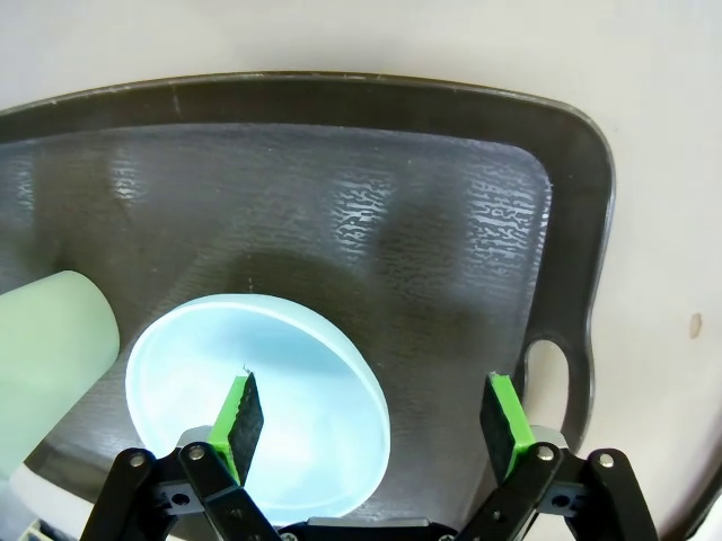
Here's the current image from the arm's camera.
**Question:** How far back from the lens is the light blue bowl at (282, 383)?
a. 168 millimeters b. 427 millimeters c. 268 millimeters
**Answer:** a.

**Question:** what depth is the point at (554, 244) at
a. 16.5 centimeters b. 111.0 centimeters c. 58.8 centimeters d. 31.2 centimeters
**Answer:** a.

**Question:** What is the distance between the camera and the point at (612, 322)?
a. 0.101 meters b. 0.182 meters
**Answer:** b.

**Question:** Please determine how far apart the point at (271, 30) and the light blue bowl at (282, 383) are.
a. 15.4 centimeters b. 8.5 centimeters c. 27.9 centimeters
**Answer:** a.

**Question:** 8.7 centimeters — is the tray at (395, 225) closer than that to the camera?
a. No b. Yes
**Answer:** a.

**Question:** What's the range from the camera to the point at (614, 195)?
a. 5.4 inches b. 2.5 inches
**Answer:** a.

